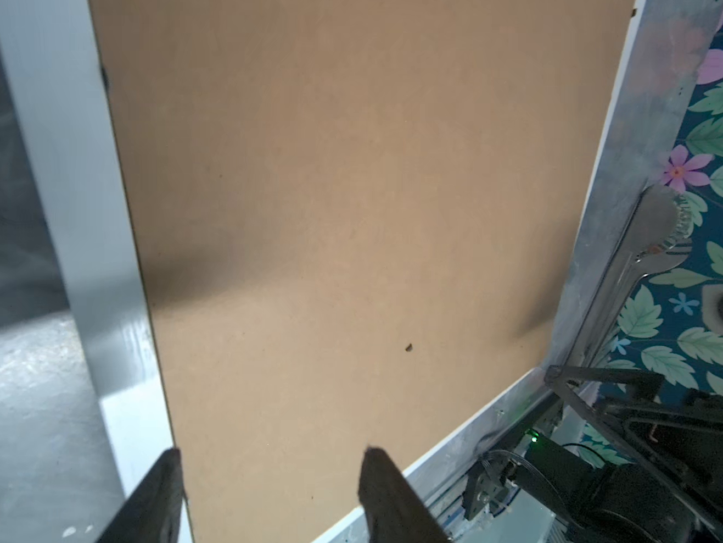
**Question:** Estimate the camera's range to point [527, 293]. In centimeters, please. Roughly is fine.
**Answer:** 35 cm

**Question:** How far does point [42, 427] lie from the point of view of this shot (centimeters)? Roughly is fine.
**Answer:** 10 cm

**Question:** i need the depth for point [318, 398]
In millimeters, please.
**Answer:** 190 mm

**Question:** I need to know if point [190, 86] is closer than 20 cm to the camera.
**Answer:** Yes

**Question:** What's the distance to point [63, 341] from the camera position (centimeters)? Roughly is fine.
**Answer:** 10 cm

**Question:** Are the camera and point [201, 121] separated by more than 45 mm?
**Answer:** Yes

